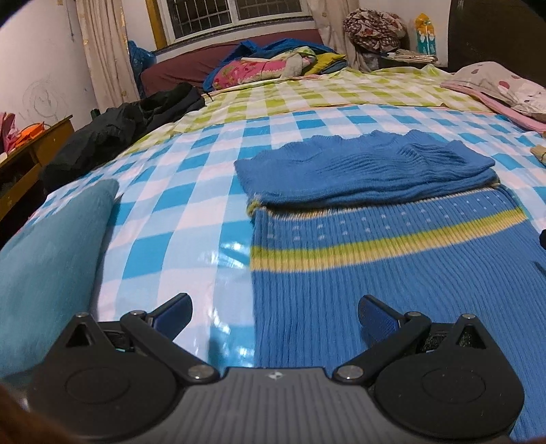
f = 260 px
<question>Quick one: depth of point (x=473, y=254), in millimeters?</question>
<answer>approximately 179 mm</answer>
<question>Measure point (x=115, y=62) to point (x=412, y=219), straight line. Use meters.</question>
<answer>approximately 2.452 m</answer>
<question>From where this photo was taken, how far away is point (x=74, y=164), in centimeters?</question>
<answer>approximately 57.8 cm</answer>
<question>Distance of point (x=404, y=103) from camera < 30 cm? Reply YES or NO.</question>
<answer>NO</answer>
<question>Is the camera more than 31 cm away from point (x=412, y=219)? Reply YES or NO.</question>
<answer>NO</answer>
